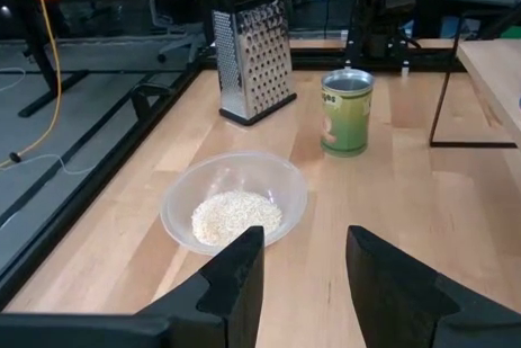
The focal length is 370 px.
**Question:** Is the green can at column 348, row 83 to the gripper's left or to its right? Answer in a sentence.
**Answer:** The green can at column 348, row 83 is positioned to the gripper's right.

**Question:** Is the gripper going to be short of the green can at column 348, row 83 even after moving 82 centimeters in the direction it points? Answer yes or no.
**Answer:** no

